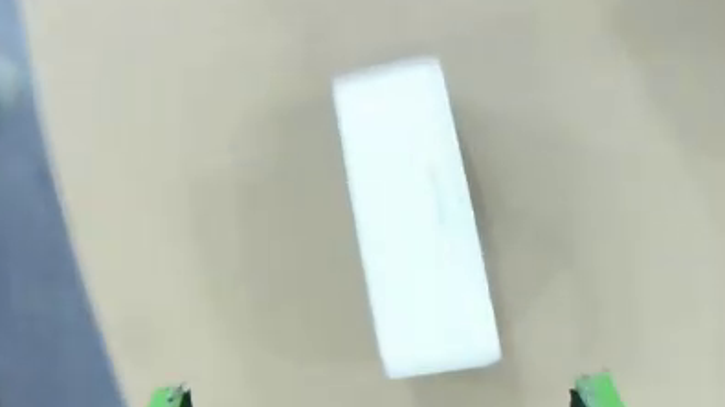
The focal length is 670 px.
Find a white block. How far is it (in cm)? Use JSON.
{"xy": [432, 310], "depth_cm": 26.4}
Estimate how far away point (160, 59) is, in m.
0.37
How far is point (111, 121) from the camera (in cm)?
36.8
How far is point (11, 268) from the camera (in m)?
1.34
